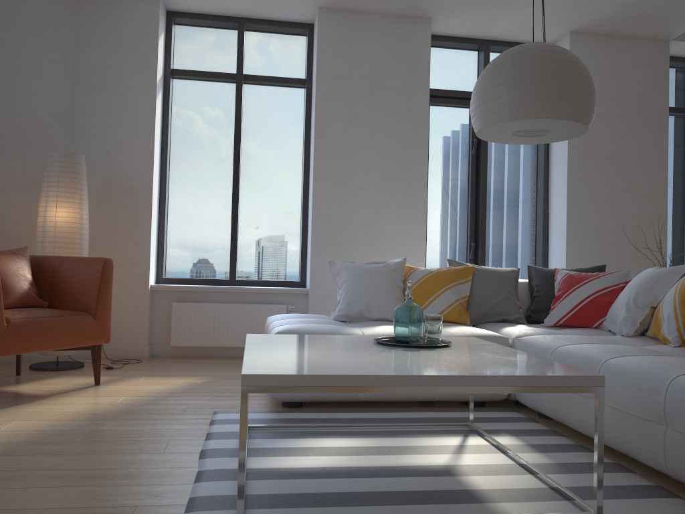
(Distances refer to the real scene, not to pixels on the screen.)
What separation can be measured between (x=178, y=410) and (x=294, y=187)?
9.20 feet

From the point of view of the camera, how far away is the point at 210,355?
4984 mm

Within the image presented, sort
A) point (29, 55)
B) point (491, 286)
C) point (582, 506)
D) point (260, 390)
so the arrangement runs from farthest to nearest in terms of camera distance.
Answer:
1. point (29, 55)
2. point (491, 286)
3. point (582, 506)
4. point (260, 390)

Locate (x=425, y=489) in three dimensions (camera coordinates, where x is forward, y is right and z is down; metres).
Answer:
(2.00, 0.28, 0.78)

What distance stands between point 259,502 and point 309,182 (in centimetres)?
378

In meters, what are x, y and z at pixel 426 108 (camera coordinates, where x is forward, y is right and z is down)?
(5.17, 0.73, -1.29)

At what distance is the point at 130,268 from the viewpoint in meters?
4.78

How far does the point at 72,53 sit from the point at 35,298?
2.26m

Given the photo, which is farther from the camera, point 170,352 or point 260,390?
point 170,352

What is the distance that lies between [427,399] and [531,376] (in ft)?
5.06

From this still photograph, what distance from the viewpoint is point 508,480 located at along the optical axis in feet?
6.93

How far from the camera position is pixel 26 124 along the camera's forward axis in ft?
14.6

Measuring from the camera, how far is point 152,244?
4.87m

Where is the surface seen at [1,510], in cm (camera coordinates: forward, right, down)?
(176, -102, 75)

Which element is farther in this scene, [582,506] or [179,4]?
[179,4]

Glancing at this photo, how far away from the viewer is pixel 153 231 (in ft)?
16.1

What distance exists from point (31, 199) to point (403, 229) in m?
2.95

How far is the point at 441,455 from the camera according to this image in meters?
2.39

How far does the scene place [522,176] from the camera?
19.0 feet

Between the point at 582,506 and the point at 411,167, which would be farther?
the point at 411,167

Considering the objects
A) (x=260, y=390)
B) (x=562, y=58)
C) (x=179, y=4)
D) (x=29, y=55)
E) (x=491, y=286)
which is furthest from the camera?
(x=179, y=4)

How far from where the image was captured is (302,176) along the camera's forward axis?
213 inches

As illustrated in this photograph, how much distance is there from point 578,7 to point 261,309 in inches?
143
